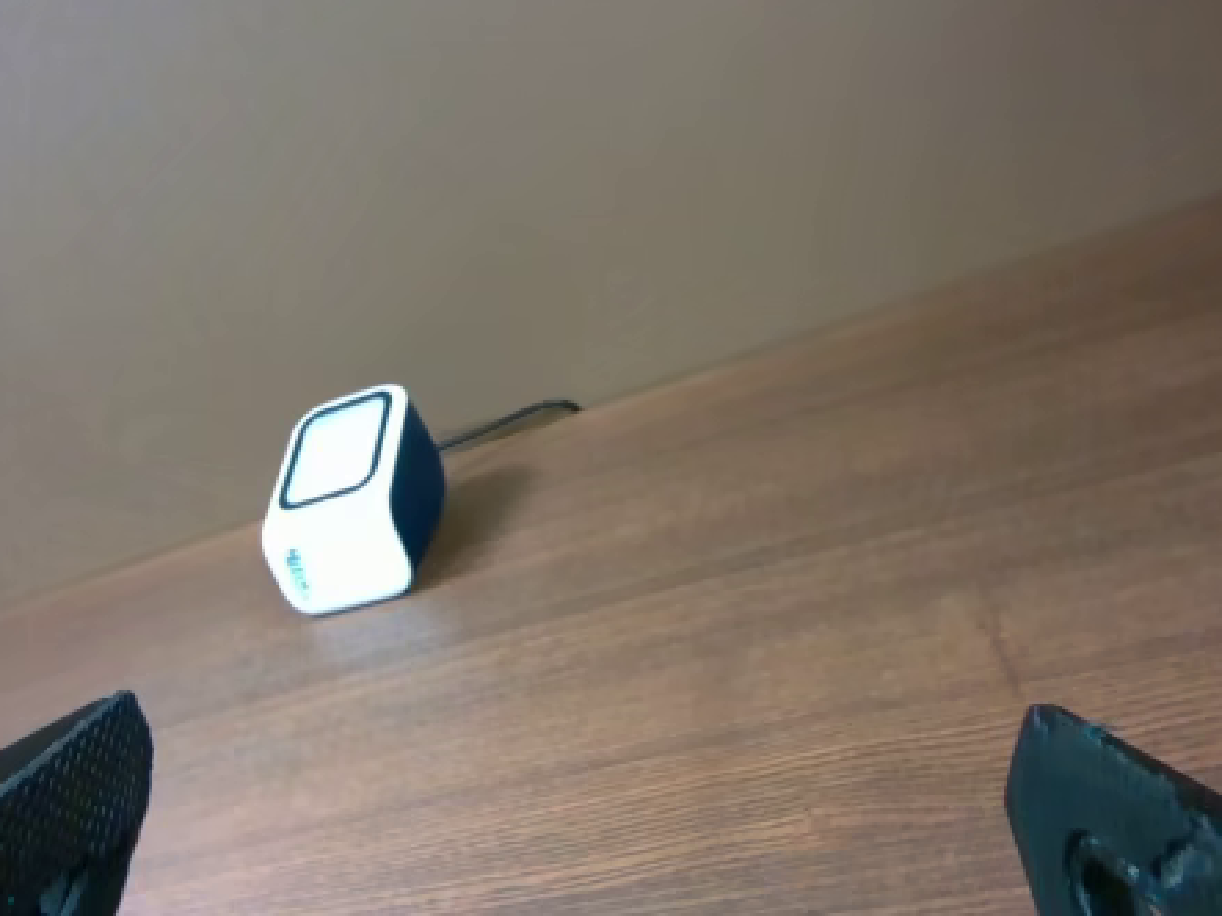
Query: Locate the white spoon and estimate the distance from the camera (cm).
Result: not visible
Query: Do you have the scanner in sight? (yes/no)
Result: yes
